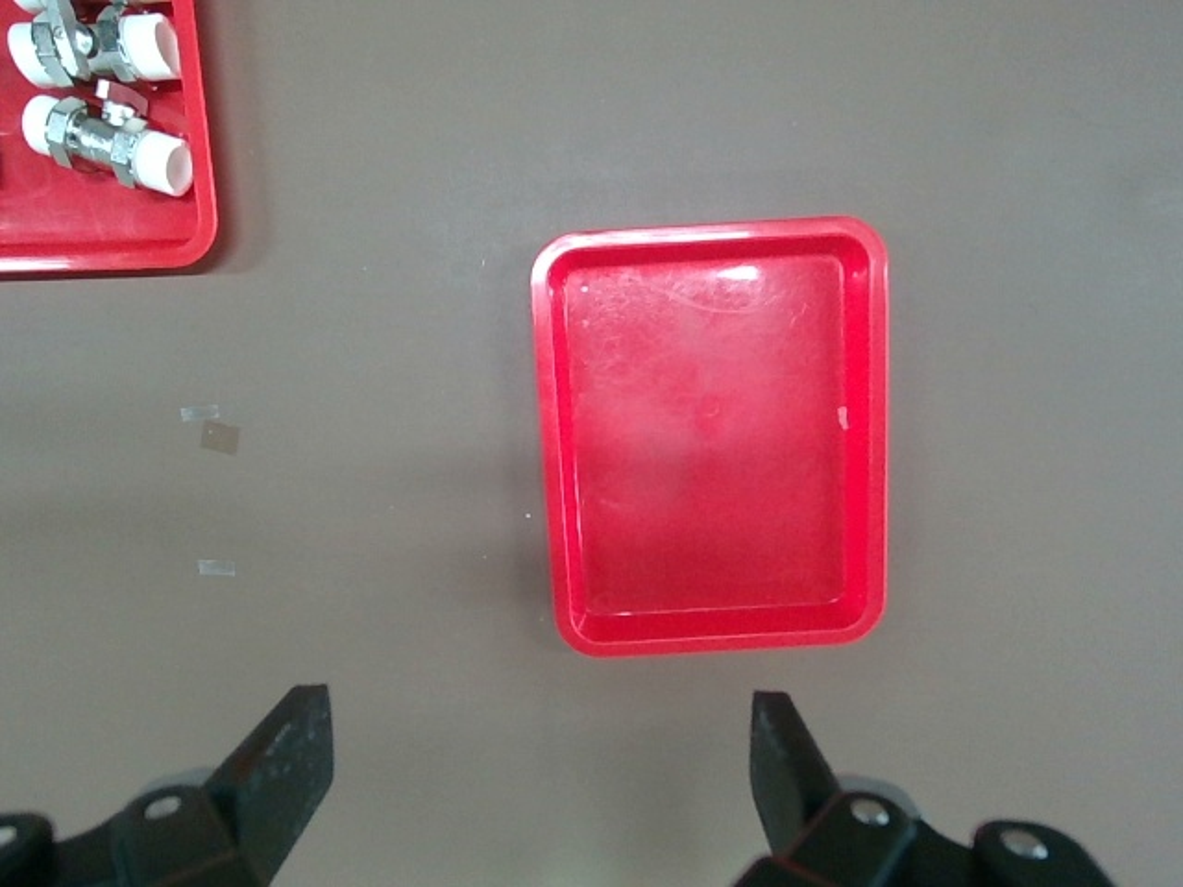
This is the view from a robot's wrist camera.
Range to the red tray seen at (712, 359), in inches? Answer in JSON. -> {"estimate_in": 22.2}
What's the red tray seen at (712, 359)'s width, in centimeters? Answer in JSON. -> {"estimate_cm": 26.1}
